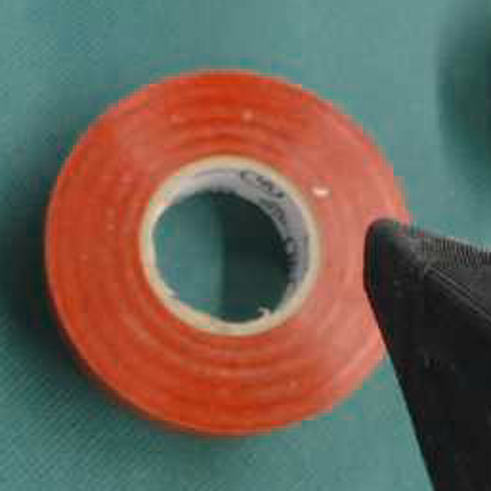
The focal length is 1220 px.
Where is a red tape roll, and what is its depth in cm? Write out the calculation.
Pixel: (245, 134)
Endpoints: (190, 431), (251, 73)
Size in the image = √((251 − 190)² + (431 − 73)²) = 363 px
Real size ≈ 7.3 cm
Depth = focal length × real size / size in the image = 1220 × 7.3 / 363 = 24.5 cm
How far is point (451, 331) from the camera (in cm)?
13.7
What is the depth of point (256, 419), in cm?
23.0
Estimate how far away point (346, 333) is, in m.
0.235
